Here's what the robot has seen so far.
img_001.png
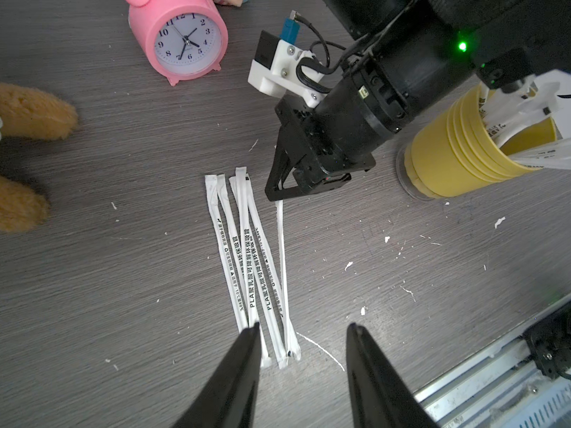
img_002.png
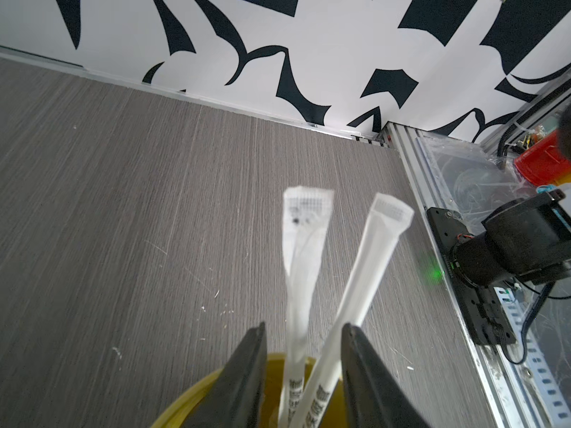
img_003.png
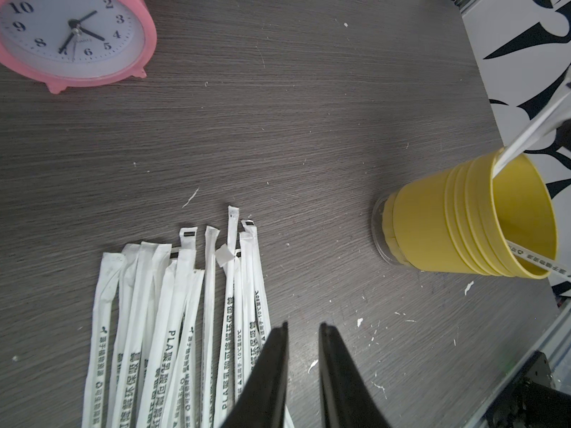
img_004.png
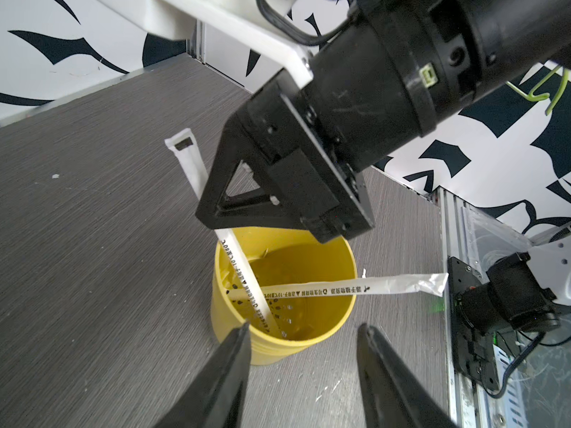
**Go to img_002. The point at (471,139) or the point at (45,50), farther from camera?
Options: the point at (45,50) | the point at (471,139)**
the point at (471,139)

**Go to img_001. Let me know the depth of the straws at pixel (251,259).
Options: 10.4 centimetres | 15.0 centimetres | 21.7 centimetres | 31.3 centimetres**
31.3 centimetres

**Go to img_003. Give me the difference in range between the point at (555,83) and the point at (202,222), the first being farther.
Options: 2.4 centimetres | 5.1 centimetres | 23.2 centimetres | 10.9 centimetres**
23.2 centimetres

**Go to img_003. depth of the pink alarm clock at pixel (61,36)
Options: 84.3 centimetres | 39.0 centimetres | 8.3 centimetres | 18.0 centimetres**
18.0 centimetres

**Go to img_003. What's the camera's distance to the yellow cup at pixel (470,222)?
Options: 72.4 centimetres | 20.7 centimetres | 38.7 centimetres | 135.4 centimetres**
20.7 centimetres

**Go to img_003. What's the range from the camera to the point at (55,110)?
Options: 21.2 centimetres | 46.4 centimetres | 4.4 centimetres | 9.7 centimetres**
21.2 centimetres

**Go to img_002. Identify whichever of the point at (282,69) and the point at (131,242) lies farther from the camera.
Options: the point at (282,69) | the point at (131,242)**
the point at (282,69)

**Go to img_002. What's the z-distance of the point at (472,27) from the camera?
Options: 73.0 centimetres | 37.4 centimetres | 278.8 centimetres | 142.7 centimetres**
37.4 centimetres

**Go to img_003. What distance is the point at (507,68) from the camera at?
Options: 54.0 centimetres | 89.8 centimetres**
54.0 centimetres

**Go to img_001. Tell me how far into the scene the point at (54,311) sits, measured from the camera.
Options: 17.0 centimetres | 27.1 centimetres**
27.1 centimetres

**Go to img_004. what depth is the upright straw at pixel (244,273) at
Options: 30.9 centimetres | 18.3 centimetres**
18.3 centimetres

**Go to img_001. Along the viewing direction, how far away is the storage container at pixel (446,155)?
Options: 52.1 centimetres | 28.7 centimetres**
28.7 centimetres

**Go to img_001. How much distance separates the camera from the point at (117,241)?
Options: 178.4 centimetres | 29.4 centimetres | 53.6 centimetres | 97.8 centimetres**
29.4 centimetres

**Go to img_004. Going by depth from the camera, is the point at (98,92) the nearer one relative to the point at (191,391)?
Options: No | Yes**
No

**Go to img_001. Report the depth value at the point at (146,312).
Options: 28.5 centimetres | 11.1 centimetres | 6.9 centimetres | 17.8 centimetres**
28.5 centimetres

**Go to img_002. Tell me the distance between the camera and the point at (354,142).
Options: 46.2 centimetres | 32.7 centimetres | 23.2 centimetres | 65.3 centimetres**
46.2 centimetres

